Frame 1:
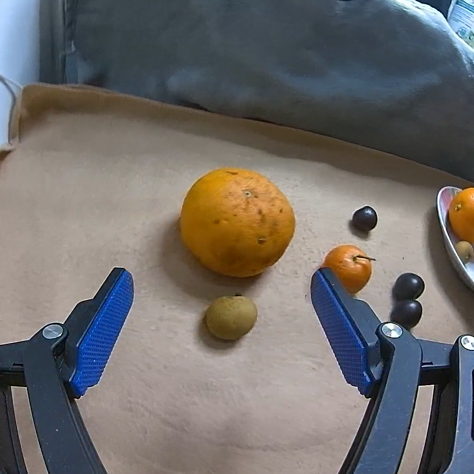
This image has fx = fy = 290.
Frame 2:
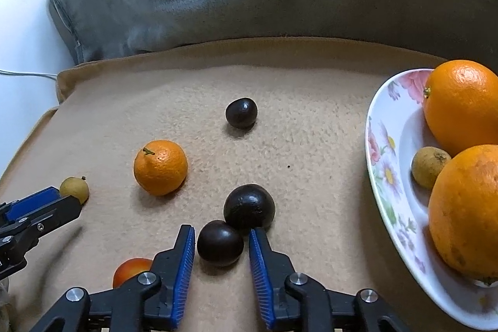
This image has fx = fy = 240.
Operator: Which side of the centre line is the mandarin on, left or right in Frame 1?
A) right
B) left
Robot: A)
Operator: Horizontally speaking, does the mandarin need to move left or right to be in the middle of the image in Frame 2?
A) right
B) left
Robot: A)
